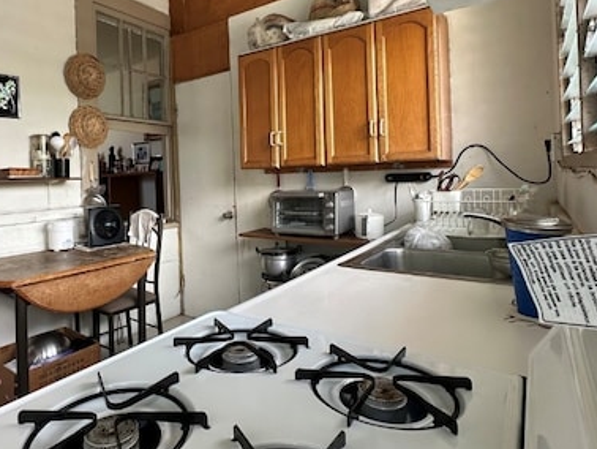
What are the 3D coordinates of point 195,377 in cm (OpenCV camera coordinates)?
(-20, 28, 77)

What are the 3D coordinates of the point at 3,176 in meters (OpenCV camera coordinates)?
(-1.89, -0.30, 2.28)

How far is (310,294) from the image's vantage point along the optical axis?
1287 millimetres

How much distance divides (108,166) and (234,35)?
6.58 ft

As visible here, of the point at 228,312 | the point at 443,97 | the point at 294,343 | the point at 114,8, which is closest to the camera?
the point at 294,343

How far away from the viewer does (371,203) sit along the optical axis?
3079mm

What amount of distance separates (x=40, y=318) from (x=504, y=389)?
288 centimetres

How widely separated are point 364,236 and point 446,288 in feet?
4.83

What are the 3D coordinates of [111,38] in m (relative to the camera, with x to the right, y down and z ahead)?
(-1.64, -1.62, 3.14)

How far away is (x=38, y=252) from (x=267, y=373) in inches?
98.1

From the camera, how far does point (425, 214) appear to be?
256cm

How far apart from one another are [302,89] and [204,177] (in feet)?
4.50

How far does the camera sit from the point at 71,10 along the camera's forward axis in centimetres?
272

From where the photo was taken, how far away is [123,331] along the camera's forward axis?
328cm

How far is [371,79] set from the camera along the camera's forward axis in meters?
2.55

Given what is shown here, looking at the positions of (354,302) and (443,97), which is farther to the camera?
(443,97)

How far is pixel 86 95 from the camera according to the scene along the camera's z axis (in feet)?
9.38

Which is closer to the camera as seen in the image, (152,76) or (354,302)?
(354,302)

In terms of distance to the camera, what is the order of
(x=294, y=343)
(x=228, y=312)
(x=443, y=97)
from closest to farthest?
(x=294, y=343), (x=228, y=312), (x=443, y=97)

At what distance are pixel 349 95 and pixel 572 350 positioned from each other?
2.18 m

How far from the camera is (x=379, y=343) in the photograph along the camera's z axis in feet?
3.07

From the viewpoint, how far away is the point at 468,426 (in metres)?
0.66

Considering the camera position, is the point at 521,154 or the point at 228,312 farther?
the point at 521,154
